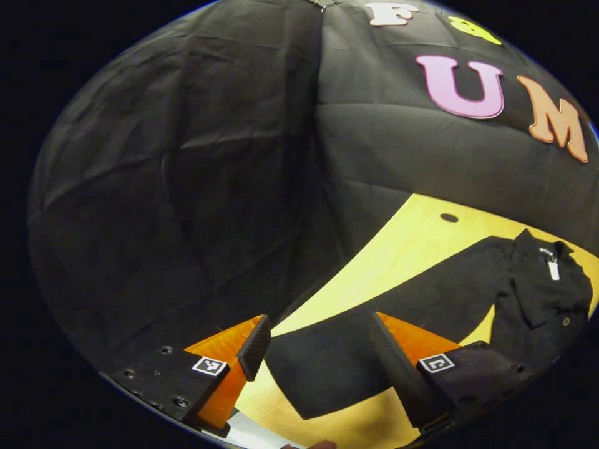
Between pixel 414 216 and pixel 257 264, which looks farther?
pixel 257 264

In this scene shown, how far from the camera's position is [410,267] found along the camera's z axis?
26.9 centimetres

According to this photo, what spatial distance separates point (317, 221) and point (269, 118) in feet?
1.69

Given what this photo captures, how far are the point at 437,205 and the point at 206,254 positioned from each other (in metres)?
0.65

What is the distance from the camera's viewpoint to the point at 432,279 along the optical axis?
0.23 meters

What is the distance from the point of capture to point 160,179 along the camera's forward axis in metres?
0.30

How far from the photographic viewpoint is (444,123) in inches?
15.67

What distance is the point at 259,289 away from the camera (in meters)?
0.59

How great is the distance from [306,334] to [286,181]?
491 mm

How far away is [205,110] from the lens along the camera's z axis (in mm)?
321

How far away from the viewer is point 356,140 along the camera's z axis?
630 mm

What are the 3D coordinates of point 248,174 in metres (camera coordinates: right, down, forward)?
(-0.130, -0.141, 0.466)

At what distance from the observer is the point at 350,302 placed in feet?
0.74

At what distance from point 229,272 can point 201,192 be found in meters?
0.25

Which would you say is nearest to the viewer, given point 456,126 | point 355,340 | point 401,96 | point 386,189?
point 355,340

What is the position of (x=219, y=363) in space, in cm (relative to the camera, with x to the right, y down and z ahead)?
(-4.2, 7.6, 6.7)

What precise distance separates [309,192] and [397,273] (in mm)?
577

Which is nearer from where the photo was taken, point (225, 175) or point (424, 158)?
point (225, 175)

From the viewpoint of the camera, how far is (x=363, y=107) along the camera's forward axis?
54.4 centimetres

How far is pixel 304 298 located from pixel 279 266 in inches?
10.14

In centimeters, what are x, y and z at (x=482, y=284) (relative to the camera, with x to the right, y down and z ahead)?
(27.5, 10.4, 18.9)

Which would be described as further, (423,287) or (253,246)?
(253,246)

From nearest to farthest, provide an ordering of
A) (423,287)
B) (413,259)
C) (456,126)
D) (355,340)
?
(355,340), (423,287), (413,259), (456,126)
